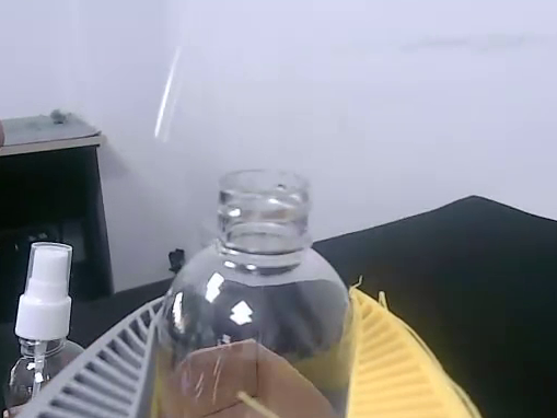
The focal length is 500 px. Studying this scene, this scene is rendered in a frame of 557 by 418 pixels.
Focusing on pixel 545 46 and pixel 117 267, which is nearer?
pixel 545 46

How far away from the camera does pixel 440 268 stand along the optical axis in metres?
0.573

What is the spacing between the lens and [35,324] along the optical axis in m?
0.225

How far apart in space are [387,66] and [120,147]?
1.235 meters

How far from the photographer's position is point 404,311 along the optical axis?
1.576 ft

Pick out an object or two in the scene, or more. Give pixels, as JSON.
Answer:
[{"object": "clear bottle", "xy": [255, 331]}]

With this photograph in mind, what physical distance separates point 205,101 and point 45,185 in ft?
2.166

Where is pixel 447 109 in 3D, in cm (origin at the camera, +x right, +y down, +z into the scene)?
(26.4, -15.5, 80.5)

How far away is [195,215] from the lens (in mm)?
1675

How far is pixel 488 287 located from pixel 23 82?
5.921ft

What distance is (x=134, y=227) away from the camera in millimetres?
1919

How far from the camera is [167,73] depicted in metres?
1.619

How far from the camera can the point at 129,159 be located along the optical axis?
6.015 feet

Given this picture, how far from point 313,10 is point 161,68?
76.3cm

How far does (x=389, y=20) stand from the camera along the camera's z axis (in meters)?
0.874

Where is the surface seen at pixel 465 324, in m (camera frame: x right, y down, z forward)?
(0.167, 0.104, 0.459)

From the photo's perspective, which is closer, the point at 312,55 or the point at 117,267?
the point at 312,55

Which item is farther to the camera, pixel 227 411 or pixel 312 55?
pixel 312 55
